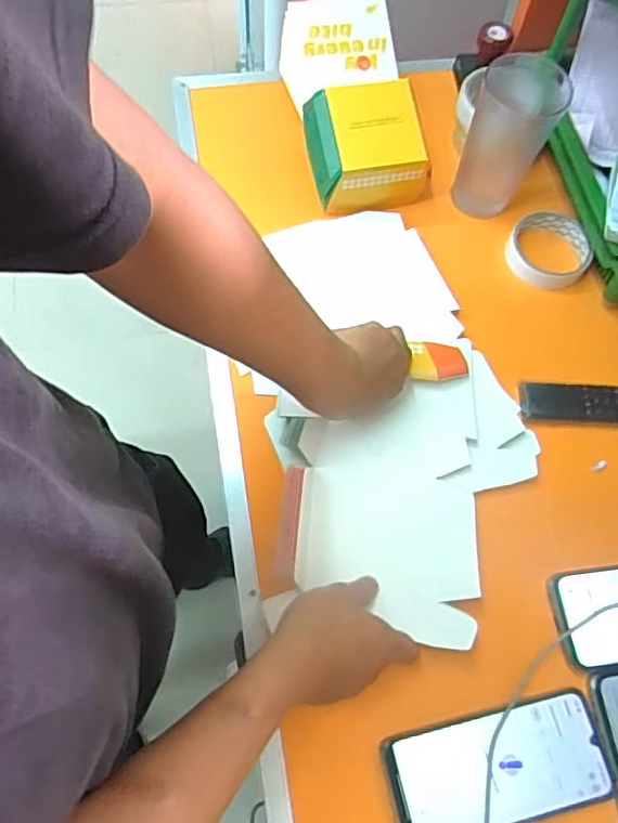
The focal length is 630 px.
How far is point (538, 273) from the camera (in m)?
0.67
